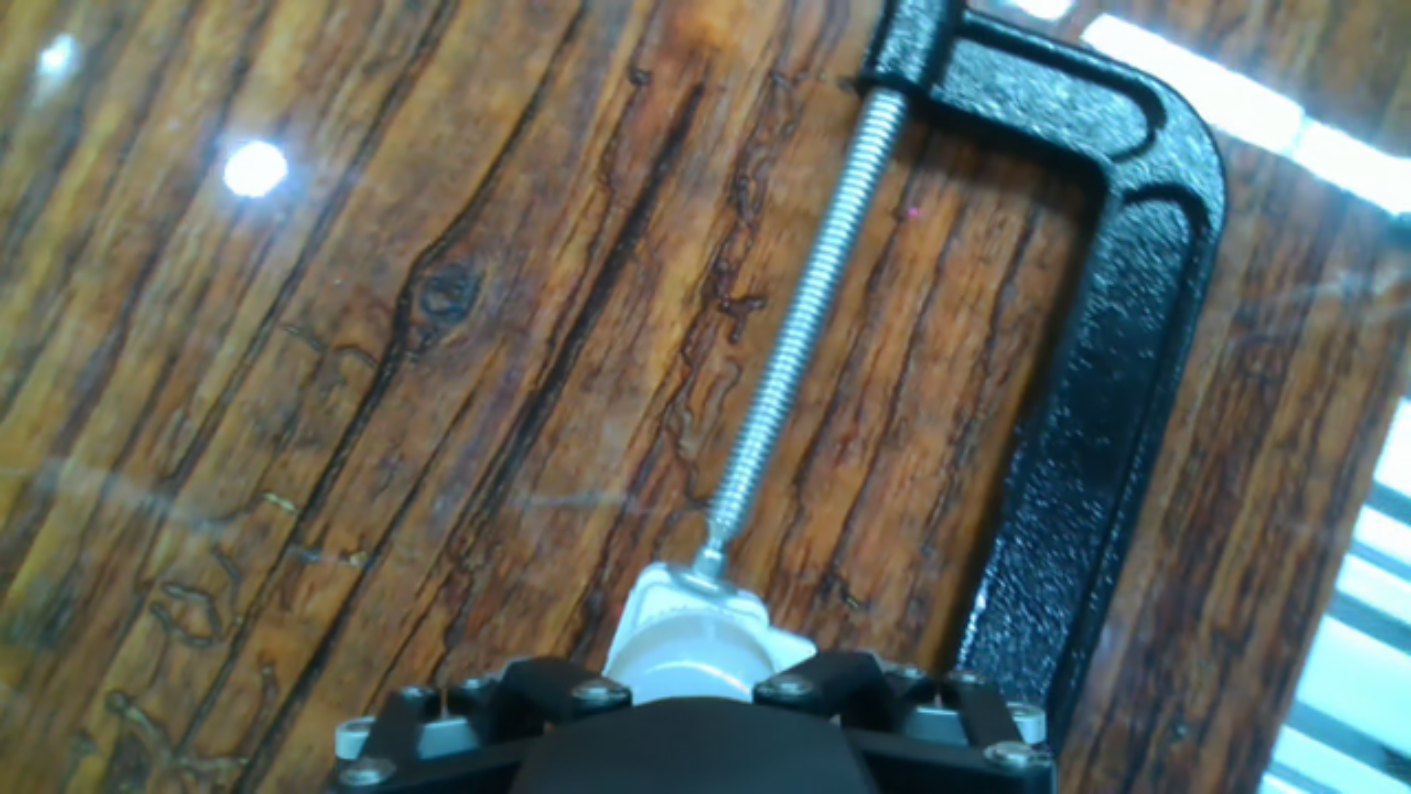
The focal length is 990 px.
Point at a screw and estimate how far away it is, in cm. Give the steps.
Location: (799, 309)
Opposite edges: (707, 569), (892, 92)
Span in pixels = √((892 − 707)² + (569 − 92)²) = 512 px
Actual span ≈ 16.9 cm
Depth = focal length × actual span / span in pixels = 990 × 16.9 / 512 = 32.7 cm
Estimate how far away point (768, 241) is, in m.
0.35
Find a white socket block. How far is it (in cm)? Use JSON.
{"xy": [695, 640], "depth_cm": 22.1}
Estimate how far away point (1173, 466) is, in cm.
34.5
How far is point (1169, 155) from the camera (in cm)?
33.9
